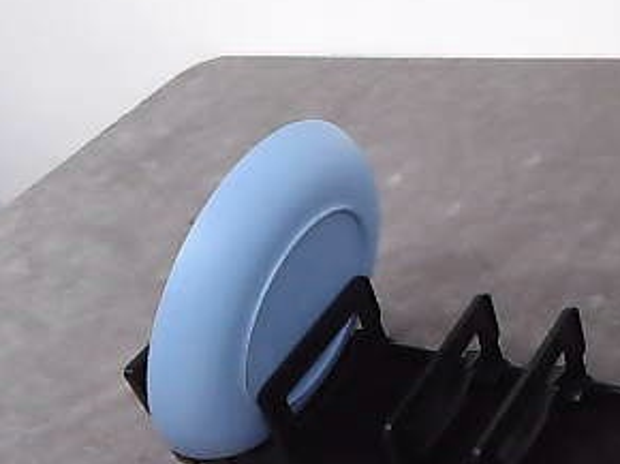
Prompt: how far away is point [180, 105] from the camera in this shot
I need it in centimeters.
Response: 107.4

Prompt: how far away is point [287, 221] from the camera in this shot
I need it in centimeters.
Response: 47.4

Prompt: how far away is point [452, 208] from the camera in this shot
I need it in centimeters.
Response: 72.8

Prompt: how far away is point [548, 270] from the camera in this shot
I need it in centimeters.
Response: 62.9

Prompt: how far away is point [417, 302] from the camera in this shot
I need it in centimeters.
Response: 65.0

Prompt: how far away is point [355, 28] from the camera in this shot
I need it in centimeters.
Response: 99.8

